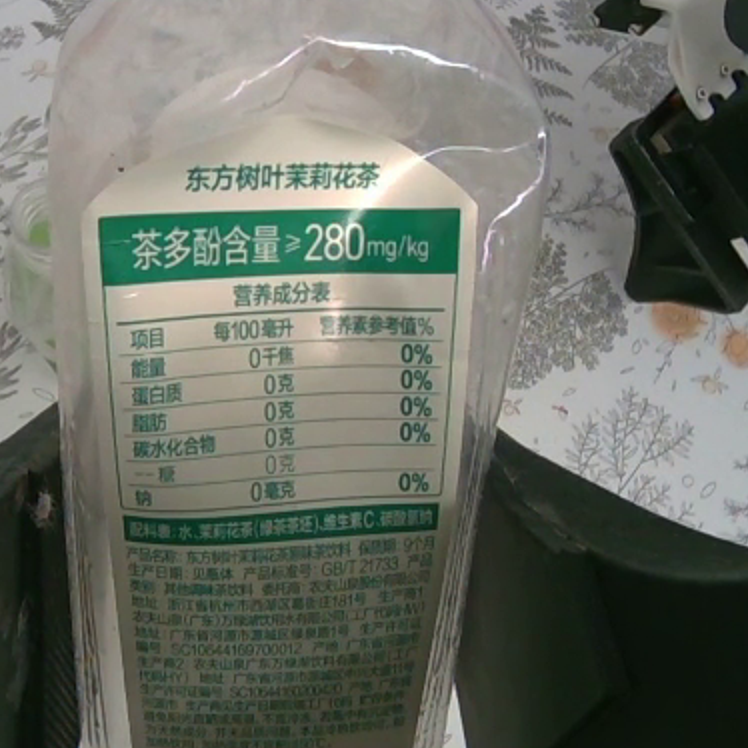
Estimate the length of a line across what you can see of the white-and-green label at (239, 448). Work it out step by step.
Actual size ≈ 4.2 cm
Edge pixels: (103, 448), (461, 448)
Apparent size = 461 - 103 = 358 px
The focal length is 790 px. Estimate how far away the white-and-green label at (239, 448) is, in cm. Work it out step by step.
Depth = focal length * actual size / apparent size = 790 * 4.2 / 358 = 9.3 cm
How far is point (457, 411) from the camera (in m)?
0.09
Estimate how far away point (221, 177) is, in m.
0.08
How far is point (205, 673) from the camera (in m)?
0.10
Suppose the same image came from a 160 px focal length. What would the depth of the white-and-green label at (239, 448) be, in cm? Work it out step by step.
Depth = focal length * actual size / apparent size = 160 * 4.2 / 358 = 1.9 cm
